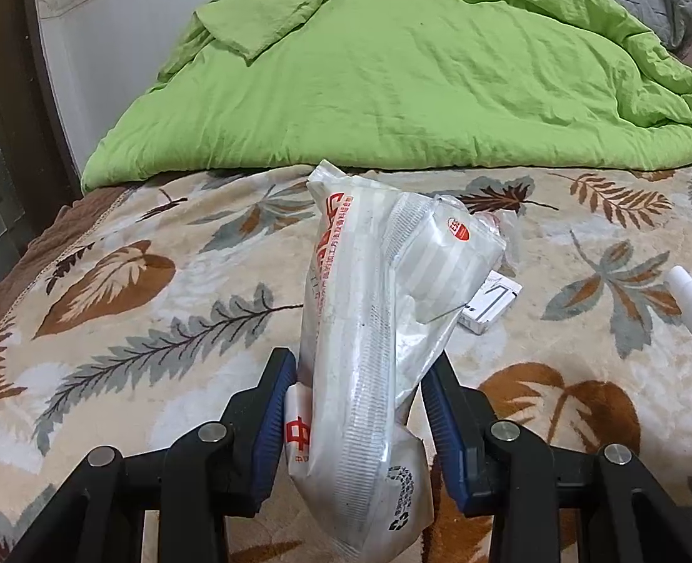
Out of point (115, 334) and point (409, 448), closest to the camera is point (409, 448).
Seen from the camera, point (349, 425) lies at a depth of 3.2 in.
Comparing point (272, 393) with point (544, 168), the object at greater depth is point (544, 168).
